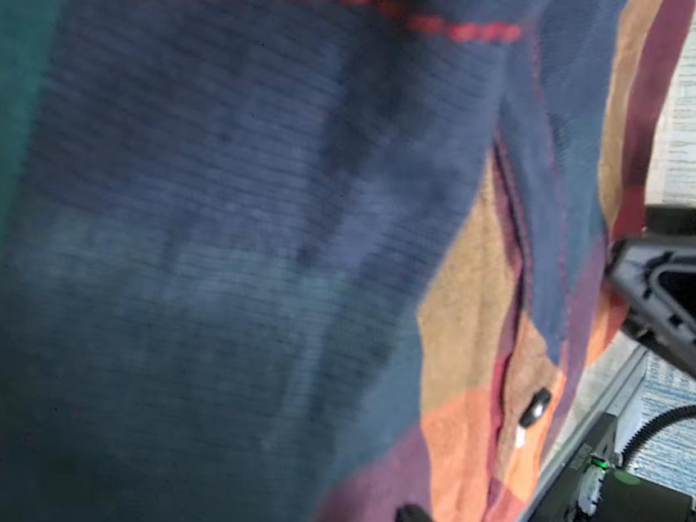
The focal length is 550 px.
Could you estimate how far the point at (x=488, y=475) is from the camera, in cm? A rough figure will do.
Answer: 19 cm
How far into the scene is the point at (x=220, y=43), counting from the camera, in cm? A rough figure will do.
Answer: 5 cm
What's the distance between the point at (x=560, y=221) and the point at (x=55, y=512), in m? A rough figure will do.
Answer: 0.17 m
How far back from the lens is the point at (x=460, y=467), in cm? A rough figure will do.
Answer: 17 cm
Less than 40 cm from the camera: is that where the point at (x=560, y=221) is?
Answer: Yes
